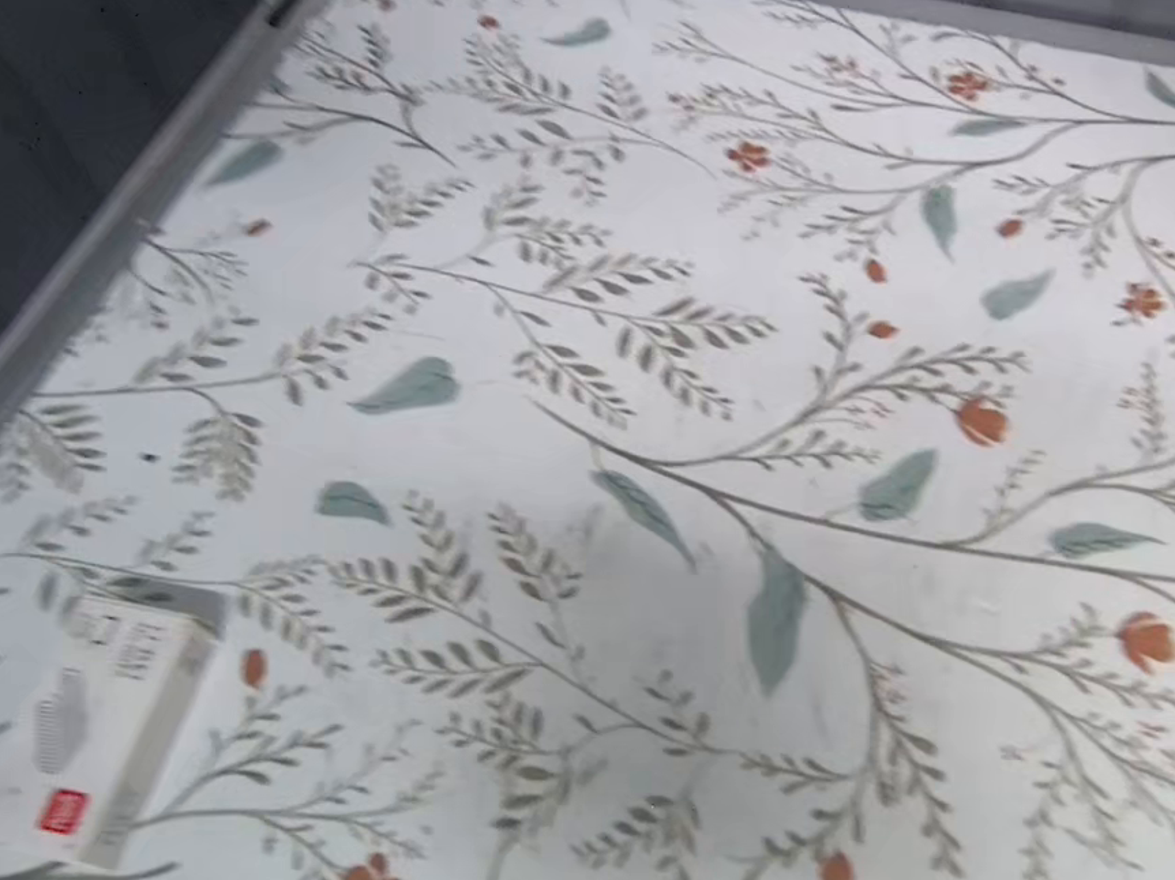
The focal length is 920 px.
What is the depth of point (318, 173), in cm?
32.6
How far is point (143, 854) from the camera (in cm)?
21.5
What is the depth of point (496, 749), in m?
0.228
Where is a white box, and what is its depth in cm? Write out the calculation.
Position in the image: (67, 786)
Edge pixels: (27, 700), (163, 762)
Size in pixels = √((163 - 27)² + (762 - 700)²) = 149 px
Actual size ≈ 3.4 cm
Depth = focal length · actual size / size in pixels = 920 · 3.4 / 149 = 21.0 cm
